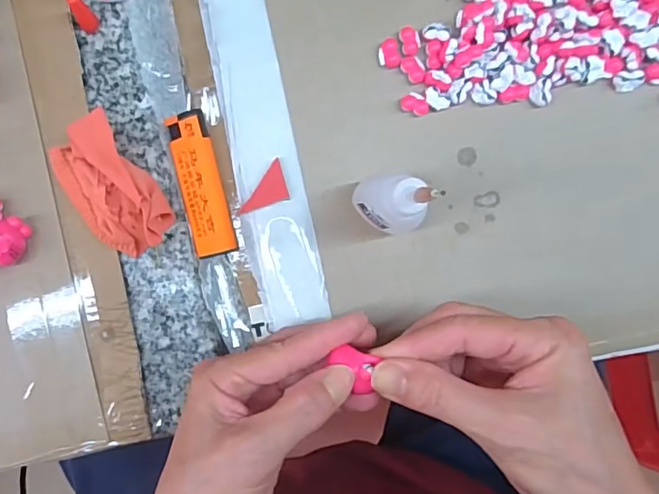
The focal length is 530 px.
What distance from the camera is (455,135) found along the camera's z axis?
0.31 m

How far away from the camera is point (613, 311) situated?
32.3cm

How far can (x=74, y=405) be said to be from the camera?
0.28 metres

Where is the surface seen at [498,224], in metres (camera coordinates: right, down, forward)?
(0.088, -0.011, 0.315)

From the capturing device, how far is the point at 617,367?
0.91 m

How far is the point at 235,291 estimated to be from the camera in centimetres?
30.7

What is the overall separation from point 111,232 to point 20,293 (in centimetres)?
6.5

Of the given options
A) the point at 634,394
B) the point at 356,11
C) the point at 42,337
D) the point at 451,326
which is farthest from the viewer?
the point at 634,394

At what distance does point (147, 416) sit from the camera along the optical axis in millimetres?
288

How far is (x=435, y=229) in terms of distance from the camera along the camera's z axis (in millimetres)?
311

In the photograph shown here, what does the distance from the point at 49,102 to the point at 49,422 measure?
7.26 inches

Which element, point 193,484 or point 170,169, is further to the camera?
point 170,169

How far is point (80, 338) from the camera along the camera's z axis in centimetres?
28.2

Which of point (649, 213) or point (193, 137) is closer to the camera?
point (193, 137)

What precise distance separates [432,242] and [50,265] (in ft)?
0.71

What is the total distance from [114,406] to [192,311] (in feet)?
0.23

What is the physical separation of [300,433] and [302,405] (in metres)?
0.01

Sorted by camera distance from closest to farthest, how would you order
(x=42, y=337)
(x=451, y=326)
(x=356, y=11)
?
(x=451, y=326)
(x=42, y=337)
(x=356, y=11)

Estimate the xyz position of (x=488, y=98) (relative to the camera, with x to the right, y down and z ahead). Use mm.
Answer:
(79, -77, 308)

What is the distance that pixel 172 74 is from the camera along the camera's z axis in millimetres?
298

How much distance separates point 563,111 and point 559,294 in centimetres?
9.8

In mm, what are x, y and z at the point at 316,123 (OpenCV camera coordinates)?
(-11, -68, 303)
